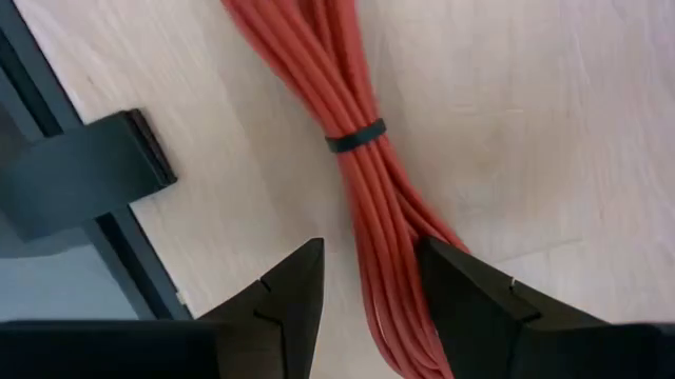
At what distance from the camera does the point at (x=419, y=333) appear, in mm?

107

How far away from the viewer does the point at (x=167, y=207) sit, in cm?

10.6

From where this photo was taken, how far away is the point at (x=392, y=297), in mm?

105

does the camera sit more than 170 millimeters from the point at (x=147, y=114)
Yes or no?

No

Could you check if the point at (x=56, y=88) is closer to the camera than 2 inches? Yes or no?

No

